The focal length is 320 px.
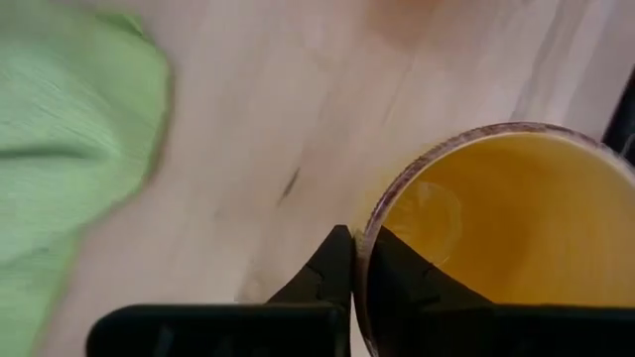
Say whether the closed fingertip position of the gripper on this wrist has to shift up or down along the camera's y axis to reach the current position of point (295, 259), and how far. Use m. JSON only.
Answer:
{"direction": "down", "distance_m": 0.035}

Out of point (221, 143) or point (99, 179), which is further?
point (221, 143)

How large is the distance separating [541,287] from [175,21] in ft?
0.79

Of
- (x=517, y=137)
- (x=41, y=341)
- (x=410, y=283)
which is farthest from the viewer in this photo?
(x=41, y=341)

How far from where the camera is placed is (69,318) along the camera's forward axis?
0.20m

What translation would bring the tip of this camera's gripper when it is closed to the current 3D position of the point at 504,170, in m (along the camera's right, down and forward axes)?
(0.058, -0.023, 0.009)

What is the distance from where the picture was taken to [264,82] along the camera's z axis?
217mm

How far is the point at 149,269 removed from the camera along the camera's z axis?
0.20 m

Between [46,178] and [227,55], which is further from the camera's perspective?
[227,55]

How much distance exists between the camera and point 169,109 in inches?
8.12

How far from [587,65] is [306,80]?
0.797 feet

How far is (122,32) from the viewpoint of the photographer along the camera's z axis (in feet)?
0.60

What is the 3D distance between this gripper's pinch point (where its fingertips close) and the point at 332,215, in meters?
0.12

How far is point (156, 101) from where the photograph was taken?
0.630ft

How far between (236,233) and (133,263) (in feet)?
0.22

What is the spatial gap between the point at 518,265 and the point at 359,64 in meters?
0.16

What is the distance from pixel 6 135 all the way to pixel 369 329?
0.619 ft

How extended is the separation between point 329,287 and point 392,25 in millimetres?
223

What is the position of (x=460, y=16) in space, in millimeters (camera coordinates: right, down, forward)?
(107, -126, 243)

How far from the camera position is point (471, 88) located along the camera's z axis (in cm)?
24.9

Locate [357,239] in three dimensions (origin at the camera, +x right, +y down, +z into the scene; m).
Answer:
(0.010, 0.016, 0.090)

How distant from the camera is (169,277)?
20.9 centimetres

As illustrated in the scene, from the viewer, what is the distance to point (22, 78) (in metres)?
0.16

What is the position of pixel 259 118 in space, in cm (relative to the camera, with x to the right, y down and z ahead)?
(-4.1, -4.3, 21.8)

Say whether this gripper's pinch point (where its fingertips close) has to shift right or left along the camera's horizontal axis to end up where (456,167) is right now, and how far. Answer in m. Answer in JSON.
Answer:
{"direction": "right", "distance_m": 0.045}

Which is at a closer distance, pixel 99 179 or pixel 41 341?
pixel 99 179

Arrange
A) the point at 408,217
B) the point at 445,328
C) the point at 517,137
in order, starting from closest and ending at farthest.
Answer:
the point at 445,328
the point at 517,137
the point at 408,217
